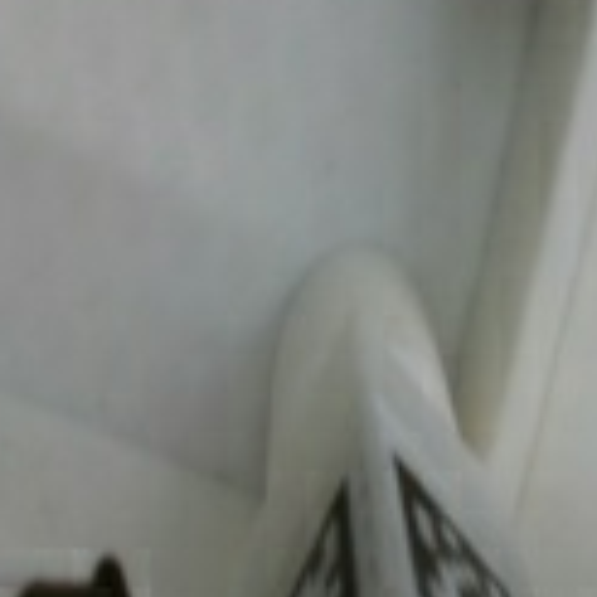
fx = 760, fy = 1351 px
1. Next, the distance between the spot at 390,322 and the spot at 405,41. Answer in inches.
1.2 inches.
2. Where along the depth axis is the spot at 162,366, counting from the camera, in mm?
155 millimetres.
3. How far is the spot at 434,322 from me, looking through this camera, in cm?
15.3 centimetres.
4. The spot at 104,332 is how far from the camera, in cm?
15.4 centimetres.
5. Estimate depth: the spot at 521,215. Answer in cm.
13.2 centimetres.
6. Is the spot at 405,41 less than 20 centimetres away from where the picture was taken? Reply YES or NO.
YES.
